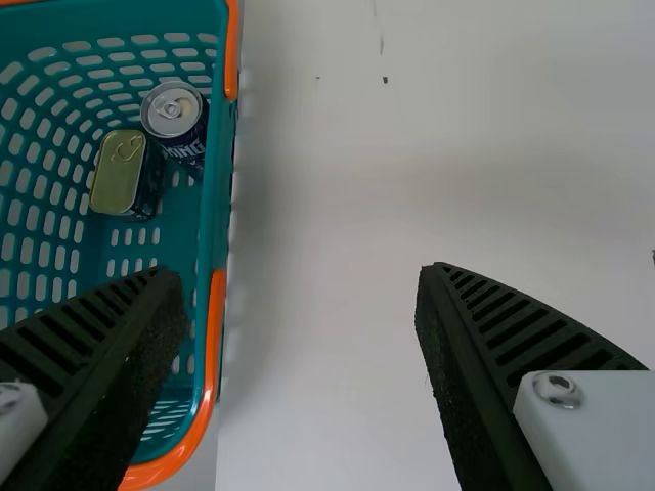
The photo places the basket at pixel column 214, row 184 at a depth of 10.2 inches.
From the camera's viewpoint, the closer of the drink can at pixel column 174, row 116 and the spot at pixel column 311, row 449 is the spot at pixel column 311, row 449.
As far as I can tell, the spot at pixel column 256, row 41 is 14.2 inches from the camera.
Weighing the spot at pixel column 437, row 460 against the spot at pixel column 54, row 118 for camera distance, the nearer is the spot at pixel column 437, row 460.
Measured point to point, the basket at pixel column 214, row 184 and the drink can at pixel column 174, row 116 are 4.6 inches apart.
